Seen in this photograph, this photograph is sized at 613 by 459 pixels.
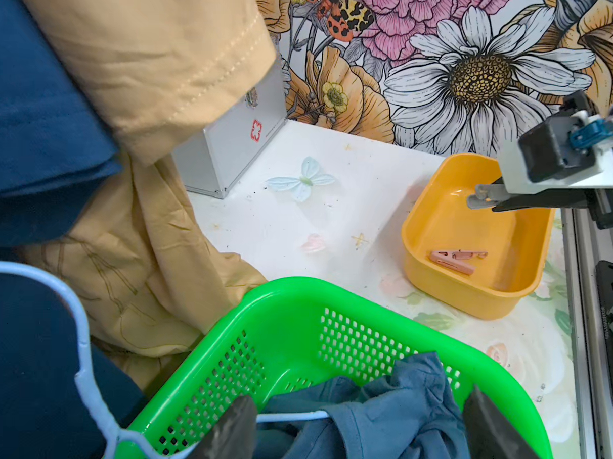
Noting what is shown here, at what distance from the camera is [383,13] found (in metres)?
0.57

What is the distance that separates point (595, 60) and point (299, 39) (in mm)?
521

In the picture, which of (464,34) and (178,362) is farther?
(464,34)

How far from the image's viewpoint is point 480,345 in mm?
366

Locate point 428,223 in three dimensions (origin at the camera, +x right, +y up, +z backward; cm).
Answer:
(18.4, 0.8, -48.7)

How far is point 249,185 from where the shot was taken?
0.60 metres

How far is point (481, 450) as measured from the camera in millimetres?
84

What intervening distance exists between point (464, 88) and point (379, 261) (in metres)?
0.35

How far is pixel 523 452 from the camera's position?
0.07 m

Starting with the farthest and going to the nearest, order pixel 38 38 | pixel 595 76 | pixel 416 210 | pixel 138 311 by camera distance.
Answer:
pixel 595 76 > pixel 416 210 > pixel 138 311 > pixel 38 38

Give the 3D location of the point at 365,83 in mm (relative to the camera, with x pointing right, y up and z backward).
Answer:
(121, 275, -667)

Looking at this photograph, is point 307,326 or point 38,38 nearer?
point 38,38

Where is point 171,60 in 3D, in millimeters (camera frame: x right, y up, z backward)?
(-50, 61, -141)

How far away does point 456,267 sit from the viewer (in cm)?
43.3

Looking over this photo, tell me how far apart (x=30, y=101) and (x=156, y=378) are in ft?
0.90

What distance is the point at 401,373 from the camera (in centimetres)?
27.4

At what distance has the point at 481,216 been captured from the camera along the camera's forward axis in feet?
1.63

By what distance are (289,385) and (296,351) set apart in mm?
33

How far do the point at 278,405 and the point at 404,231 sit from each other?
22.2 cm

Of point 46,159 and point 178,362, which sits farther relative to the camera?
point 178,362

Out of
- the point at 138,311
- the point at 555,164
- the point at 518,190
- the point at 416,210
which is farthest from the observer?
the point at 416,210

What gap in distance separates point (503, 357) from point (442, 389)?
0.14m

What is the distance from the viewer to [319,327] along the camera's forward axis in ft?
1.10
